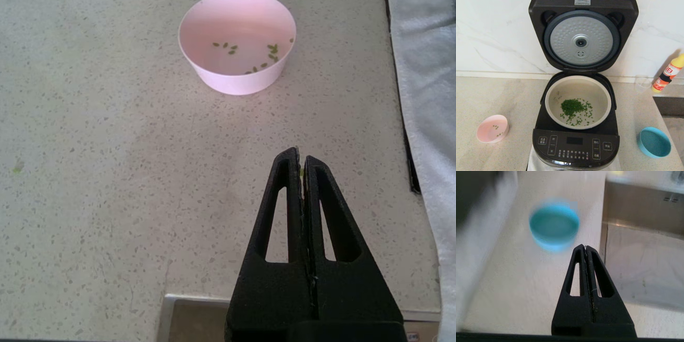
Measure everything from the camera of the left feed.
Which is closer to where the photo was taken from, point 244,190 or point 341,0? Answer: point 244,190
What distance separates point 172,43 from the camera? Answer in cm. Answer: 41.0 cm
Of point 60,260 and point 328,329, is the latter farther from the camera? True or false? Answer: false
Point 202,316: more than 20 cm from the lens or not? True or false? Answer: true
Compute the depth of point 273,22 in camera coordinates. Answer in cm. Answer: 37.7 cm
